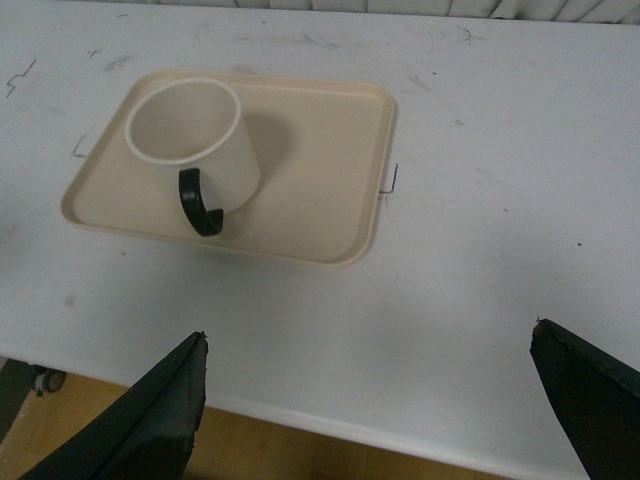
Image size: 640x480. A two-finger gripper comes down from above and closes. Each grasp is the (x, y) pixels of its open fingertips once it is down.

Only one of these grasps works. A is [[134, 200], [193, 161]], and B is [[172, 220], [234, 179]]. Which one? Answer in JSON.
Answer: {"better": "A", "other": "finger_hits_object"}

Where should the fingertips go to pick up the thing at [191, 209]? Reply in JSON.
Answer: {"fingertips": [[168, 194], [259, 134]]}

